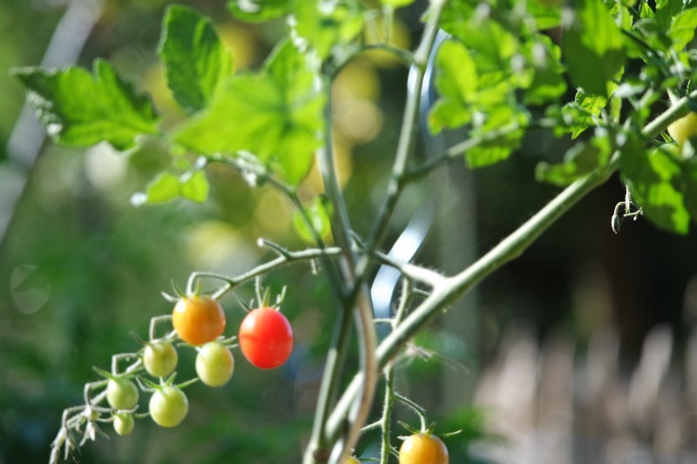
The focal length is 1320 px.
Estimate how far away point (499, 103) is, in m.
0.490
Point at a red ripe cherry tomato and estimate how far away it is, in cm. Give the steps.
Position in the image: (266, 338)
Opposite edges: (260, 307), (271, 368)
Apparent span = √((271 − 260)² + (368 − 307)²) = 62 px
True span ≈ 2.7 cm
Distance = focal length × true span ÷ apparent span = 1320 × 2.7 ÷ 62 = 57.5 cm
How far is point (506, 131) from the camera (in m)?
0.483
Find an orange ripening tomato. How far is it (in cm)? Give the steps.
Position in the image: (198, 319)
Opposite edges: (172, 314), (224, 324)
Apparent span = √((224 − 172)² + (324 − 314)²) = 53 px
True span ≈ 2.2 cm
Distance = focal length × true span ÷ apparent span = 1320 × 2.2 ÷ 53 = 54.8 cm
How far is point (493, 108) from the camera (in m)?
0.492
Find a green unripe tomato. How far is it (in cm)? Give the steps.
Position in the image: (214, 364)
Opposite edges: (213, 341), (216, 386)
Apparent span = √((216 − 213)² + (386 − 341)²) = 45 px
True span ≈ 1.9 cm
Distance = focal length × true span ÷ apparent span = 1320 × 1.9 ÷ 45 = 55.7 cm
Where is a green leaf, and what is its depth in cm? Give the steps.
Position in the image: (264, 116)
Opposite edges: (179, 142), (323, 97)
Apparent span = √((323 − 179)² + (142 − 97)²) = 151 px
True span ≈ 5.2 cm
Distance = focal length × true span ÷ apparent span = 1320 × 5.2 ÷ 151 = 45.5 cm
